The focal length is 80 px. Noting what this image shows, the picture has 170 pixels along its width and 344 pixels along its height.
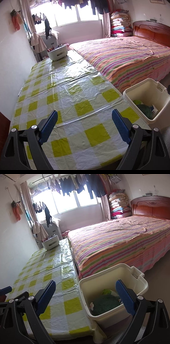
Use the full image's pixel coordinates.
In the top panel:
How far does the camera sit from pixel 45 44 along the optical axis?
65.53 inches

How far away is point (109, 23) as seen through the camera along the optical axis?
6.802ft

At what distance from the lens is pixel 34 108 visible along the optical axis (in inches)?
11.65

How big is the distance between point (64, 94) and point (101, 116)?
0.605ft

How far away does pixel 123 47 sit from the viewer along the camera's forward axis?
2.502ft

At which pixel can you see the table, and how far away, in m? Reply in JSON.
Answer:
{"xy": [71, 94], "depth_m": 0.329}

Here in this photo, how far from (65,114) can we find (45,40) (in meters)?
1.998

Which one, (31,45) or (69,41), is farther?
(69,41)

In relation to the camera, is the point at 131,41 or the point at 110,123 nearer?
the point at 110,123

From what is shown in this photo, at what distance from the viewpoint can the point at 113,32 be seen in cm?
219.5

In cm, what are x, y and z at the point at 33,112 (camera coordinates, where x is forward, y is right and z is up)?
(28.2, -22.7, -11.6)

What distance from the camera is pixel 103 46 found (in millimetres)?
863

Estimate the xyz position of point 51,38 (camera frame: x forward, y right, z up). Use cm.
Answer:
(163.5, -83.5, 118.2)

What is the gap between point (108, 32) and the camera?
2293 millimetres

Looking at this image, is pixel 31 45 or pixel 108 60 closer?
pixel 108 60

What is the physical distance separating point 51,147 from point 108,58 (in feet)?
1.943

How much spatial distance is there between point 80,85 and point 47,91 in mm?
172

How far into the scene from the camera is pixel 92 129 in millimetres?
200
